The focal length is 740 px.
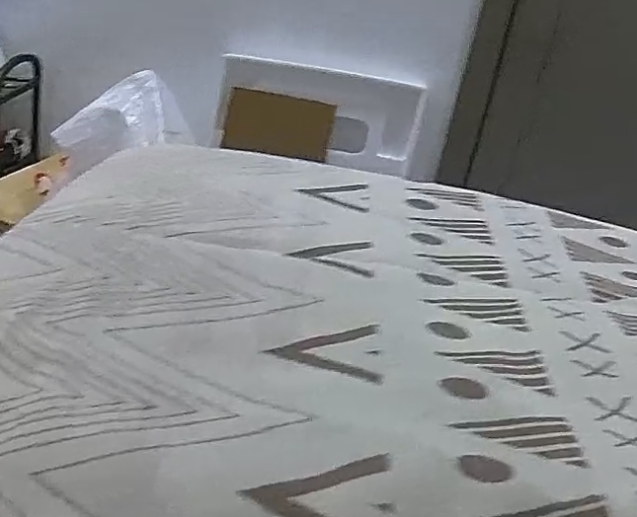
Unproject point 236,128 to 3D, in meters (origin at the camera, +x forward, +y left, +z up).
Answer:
(1.683, 0.194, 0.302)

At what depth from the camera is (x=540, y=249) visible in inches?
16.26

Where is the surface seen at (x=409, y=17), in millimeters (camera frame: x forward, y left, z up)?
(1587, -183, 547)

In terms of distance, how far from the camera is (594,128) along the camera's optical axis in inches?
63.95

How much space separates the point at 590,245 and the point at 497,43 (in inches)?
49.76

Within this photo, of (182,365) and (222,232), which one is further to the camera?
(222,232)

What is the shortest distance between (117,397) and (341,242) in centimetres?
16.8

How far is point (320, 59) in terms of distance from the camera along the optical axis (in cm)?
165.4

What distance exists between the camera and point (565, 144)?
1649 millimetres

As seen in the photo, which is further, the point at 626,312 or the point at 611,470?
the point at 626,312

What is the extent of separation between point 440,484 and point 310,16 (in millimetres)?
1532

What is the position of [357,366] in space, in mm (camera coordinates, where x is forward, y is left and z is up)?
(275, -14, -41)

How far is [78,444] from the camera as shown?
0.217 meters

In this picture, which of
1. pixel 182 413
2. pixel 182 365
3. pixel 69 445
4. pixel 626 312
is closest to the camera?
pixel 69 445

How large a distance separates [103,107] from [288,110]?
41.7 cm

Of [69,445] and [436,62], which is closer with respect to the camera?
[69,445]

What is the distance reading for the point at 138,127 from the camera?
60.08 inches

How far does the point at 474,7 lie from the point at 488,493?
1513 mm

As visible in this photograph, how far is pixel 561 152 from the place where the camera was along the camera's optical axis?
165.8 centimetres

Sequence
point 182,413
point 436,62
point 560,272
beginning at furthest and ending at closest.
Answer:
1. point 436,62
2. point 560,272
3. point 182,413

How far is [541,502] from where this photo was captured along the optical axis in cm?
21.4

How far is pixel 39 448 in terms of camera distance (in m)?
0.214

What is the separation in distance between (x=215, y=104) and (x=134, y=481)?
5.189 feet
